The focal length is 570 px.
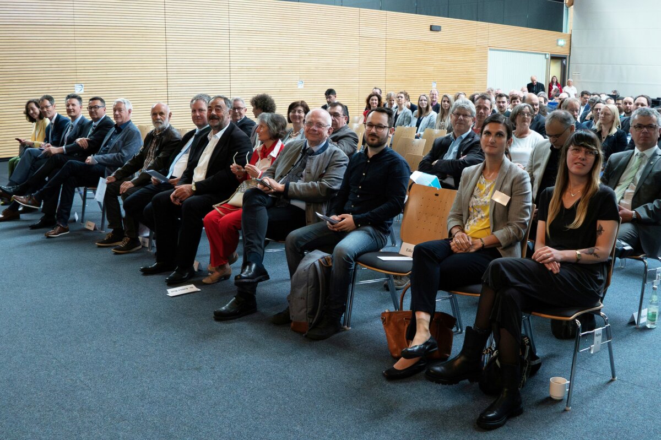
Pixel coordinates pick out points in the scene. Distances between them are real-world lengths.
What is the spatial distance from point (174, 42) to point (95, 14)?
148 cm

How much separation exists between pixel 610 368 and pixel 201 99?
3.63m

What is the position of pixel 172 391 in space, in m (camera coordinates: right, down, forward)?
(-0.73, 0.79, 2.63)

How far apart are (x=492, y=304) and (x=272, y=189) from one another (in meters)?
1.78

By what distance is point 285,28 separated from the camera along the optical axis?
40.7 ft

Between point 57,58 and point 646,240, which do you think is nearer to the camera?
point 646,240

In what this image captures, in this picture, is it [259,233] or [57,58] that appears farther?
[57,58]

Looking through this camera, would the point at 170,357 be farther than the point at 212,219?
No

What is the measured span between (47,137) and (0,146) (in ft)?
12.6

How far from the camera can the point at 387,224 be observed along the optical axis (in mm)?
3504

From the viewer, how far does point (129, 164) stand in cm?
541

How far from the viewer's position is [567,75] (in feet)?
61.8

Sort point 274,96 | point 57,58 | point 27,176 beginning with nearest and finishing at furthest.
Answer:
point 27,176 < point 57,58 < point 274,96

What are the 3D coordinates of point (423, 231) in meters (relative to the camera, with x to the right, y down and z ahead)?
(0.56, 0.07, 3.44)

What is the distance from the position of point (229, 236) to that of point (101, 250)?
5.48 feet

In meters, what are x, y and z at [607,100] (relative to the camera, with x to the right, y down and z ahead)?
(4.42, -1.90, 9.13)

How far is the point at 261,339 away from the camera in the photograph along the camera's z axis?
3.23m

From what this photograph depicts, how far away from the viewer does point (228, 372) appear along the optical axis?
2828mm

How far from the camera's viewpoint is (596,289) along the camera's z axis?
2551mm

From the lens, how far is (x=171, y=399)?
2561 mm

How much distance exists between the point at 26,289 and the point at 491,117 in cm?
337

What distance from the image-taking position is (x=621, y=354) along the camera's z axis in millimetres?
2980

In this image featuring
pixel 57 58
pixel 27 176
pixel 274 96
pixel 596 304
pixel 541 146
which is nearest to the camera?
pixel 596 304
